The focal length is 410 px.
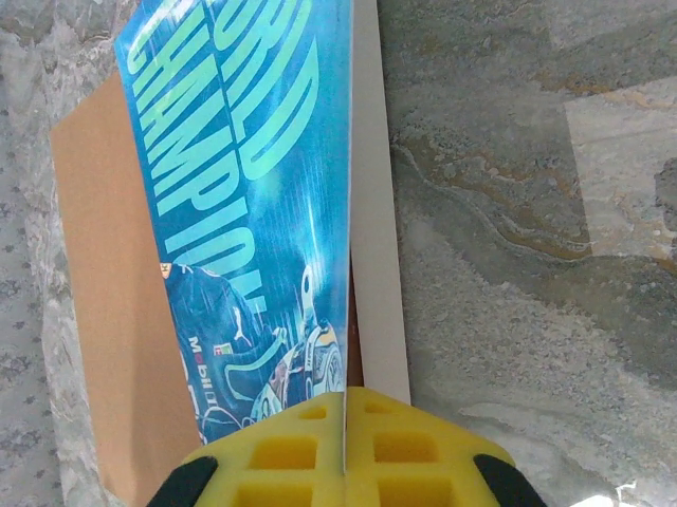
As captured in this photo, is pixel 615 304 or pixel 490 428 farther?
pixel 490 428

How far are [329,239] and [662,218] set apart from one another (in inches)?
4.83

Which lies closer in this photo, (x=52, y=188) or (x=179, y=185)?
(x=179, y=185)

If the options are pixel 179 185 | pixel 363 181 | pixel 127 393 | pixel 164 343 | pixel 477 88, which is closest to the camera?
pixel 477 88

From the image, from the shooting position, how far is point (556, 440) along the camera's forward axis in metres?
0.145

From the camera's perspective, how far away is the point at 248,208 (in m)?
0.233

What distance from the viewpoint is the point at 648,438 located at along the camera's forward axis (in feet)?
0.416

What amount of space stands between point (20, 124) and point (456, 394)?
63.7 cm

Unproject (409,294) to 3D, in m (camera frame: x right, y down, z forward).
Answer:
(0.030, 0.017, 0.178)

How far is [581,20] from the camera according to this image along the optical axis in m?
0.127

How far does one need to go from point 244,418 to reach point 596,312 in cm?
20.4

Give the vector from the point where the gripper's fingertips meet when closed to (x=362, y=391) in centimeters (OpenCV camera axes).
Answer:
(0.4, -0.6, -0.5)

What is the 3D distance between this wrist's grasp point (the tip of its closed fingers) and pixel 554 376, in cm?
8.9

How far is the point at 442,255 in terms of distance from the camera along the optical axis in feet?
0.544

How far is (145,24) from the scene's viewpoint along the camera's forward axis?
0.952 feet

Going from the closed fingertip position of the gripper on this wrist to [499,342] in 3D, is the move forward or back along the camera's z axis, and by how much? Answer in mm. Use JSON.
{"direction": "forward", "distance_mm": 61}

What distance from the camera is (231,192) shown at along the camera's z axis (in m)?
0.242

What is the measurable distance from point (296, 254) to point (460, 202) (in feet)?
0.287

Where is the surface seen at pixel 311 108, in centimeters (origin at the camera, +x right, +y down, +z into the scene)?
(-1.3, -6.8, 19.2)

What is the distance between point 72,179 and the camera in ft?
1.408

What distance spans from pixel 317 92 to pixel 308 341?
0.119 metres

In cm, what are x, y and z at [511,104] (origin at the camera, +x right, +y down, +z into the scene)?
(6.0, -5.2, 14.3)

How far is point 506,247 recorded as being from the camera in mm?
149

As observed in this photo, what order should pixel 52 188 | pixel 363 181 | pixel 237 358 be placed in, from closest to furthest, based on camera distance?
1. pixel 363 181
2. pixel 237 358
3. pixel 52 188

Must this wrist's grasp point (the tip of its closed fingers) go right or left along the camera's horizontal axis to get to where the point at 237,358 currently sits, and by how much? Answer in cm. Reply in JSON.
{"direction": "left", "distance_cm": 6.4}

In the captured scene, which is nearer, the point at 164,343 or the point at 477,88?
the point at 477,88

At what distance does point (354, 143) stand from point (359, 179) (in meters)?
0.016
